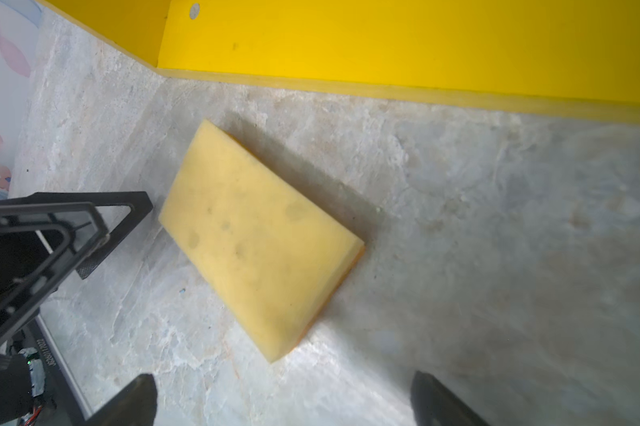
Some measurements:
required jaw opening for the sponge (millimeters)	69
